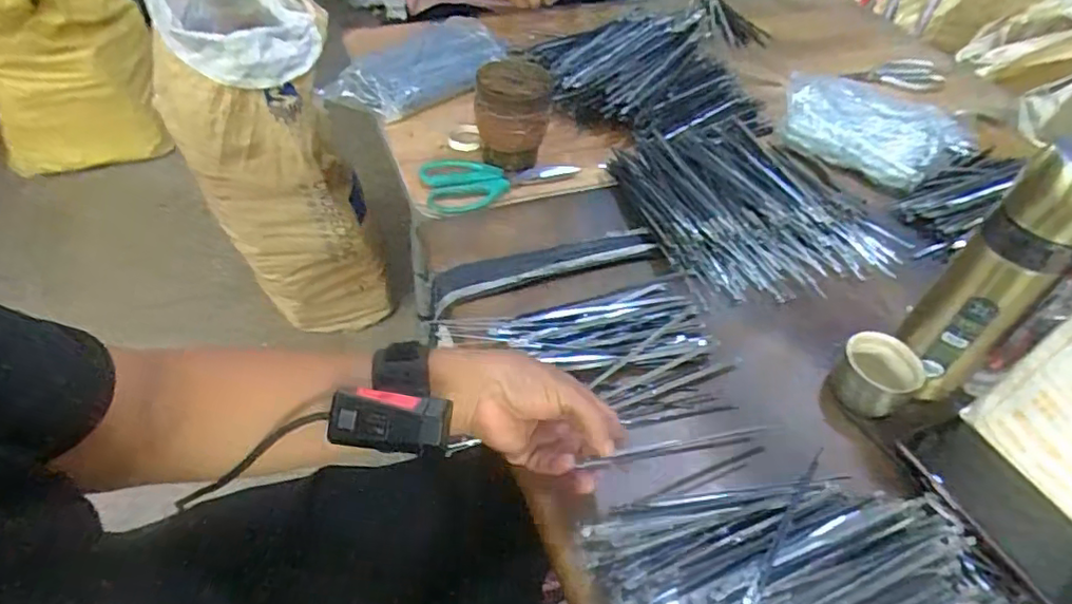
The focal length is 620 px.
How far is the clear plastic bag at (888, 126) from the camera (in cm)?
80.2
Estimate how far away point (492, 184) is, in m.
0.712
